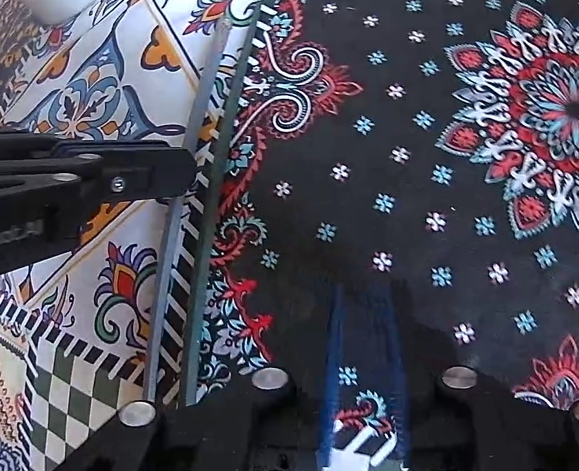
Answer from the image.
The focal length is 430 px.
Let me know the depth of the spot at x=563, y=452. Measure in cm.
5.8 cm

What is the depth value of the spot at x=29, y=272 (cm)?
19.7 cm

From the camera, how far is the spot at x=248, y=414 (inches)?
2.9 in

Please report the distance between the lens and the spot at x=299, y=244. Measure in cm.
15.1 cm

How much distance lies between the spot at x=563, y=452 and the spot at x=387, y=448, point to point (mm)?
74 mm

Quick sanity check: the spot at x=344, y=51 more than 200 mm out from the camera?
No

